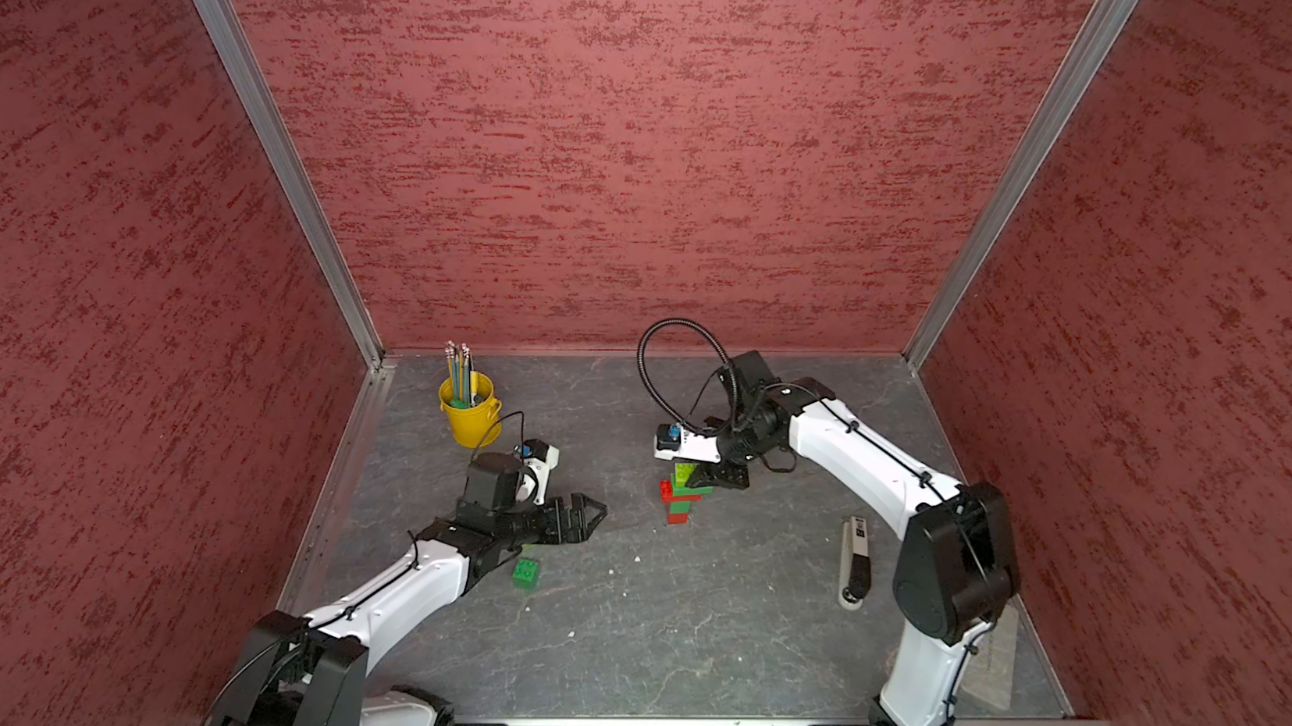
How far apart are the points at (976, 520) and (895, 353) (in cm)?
83.0
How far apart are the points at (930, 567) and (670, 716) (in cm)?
47.3
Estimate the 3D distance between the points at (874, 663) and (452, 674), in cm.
62.2
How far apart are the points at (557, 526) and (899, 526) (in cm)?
42.2
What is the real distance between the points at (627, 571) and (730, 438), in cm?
30.4
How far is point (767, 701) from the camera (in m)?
0.806
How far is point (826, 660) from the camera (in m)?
0.842
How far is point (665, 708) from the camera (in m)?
0.798
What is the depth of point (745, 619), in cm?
87.9
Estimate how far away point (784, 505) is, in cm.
100.6
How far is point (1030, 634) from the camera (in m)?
0.918
